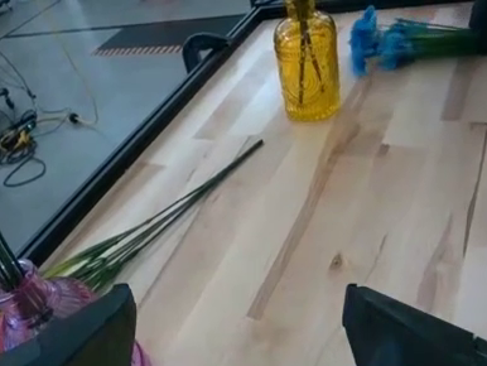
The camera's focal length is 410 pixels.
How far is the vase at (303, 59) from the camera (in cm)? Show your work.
Physical size ~ 6.0 cm
Opposite edges: (277, 61), (335, 58)
Apparent size = sqrt((335 - 277)**2 + (61 - 58)**2) = 58 px
Distance = focal length * physical size / apparent size = 410 * 6.0 / 58 = 42.4 cm
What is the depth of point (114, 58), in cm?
322.9
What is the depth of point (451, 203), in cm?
32.8
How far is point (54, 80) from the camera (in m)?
3.28
